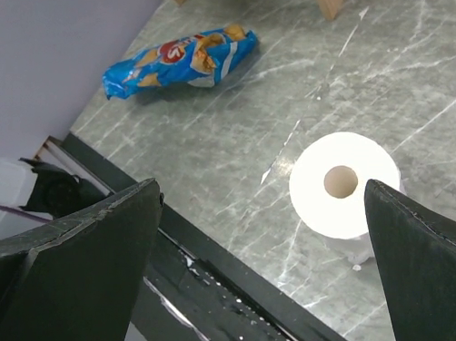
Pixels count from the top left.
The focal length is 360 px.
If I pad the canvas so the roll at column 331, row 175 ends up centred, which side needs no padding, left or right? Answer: Left.
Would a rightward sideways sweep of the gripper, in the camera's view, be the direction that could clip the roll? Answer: Yes.
